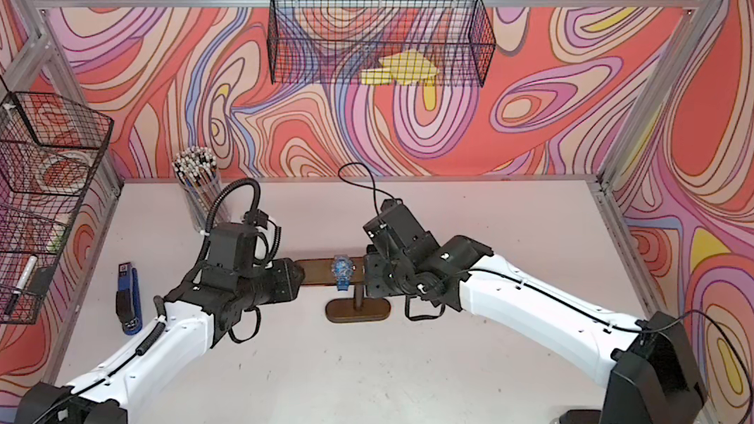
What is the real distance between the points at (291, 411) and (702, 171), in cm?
85.8
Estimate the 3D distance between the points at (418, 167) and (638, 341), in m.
0.80
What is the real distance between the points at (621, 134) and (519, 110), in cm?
26.4
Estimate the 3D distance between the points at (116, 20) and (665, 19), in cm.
102.3
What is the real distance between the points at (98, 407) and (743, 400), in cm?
97.5
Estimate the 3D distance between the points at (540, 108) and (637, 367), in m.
0.79
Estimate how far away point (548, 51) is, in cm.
102.1
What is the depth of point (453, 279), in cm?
58.7
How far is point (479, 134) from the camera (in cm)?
116.9
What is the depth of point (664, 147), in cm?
105.5
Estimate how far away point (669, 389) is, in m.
0.49
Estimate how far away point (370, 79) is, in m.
0.85
